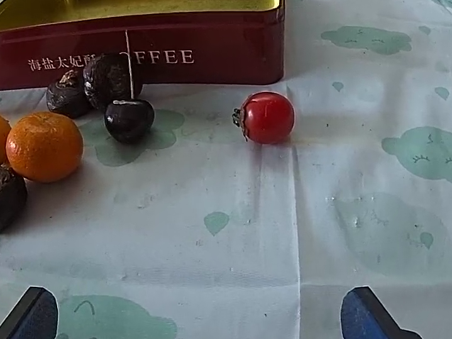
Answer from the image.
Q1. Does the dark cherry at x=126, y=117 have a width smaller than 6 cm?
Options: Yes | No
A1. Yes

Q2. right or left: to end up in the horizontal centre of the frame, which way does the dark cherry move?
Options: right | left
A2. right

